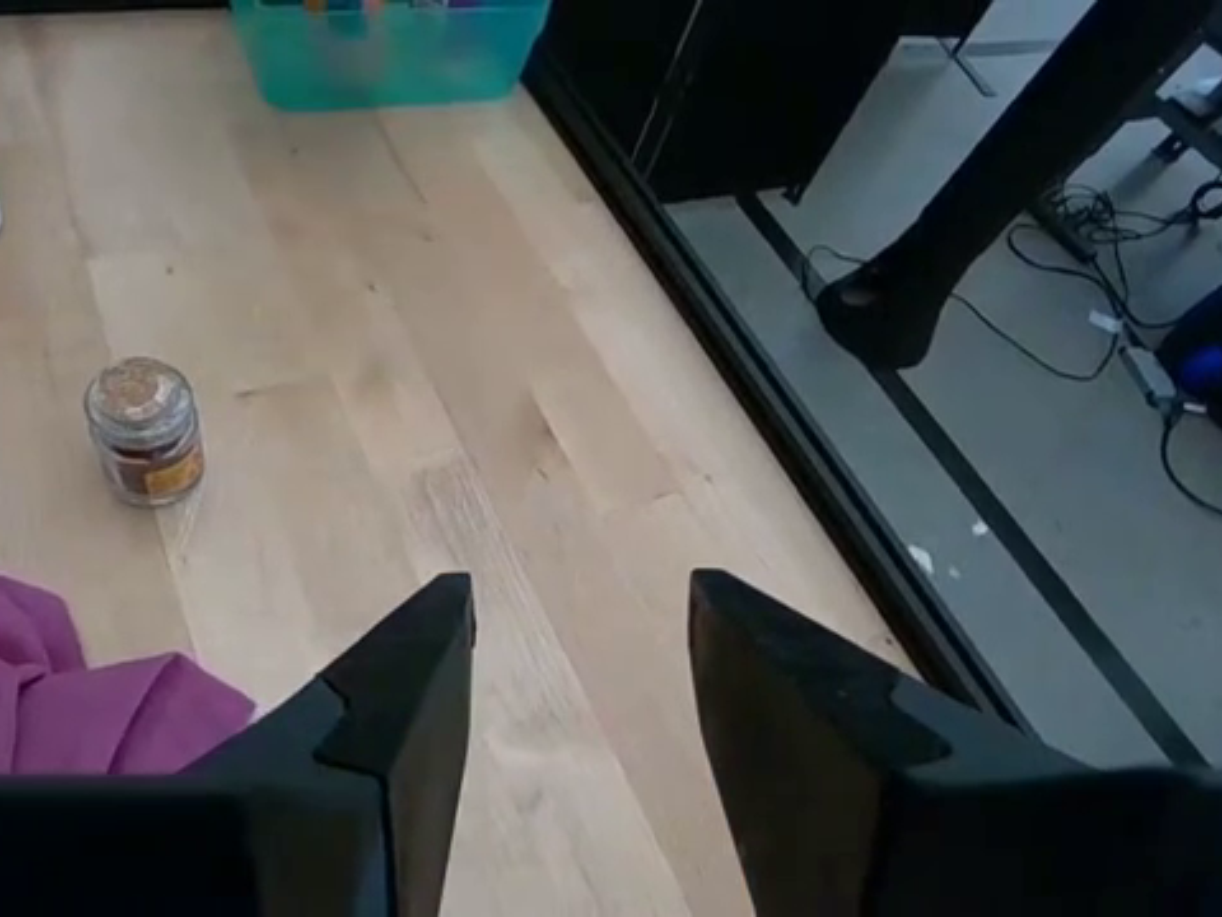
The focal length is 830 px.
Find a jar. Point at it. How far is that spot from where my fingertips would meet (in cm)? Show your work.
Where the fingertips would meet: pixel (579, 604), depth ≈ 10.9 cm
Jar: pixel (138, 396), depth ≈ 30.7 cm
Ahead = object depth − fingertip depth = 30.7 − 10.9 = 19.8 cm
Right of the fingertips ≈ -14.5 cm
Down from the fingertips ≈ -4.4 cm
Total distance = √(ahead² + right² + down²) = √(19.8² + (-14.5)² + (-4.4)²) = 24.9 cm
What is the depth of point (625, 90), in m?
1.558
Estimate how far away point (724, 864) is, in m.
0.321
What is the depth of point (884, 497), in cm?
157.5
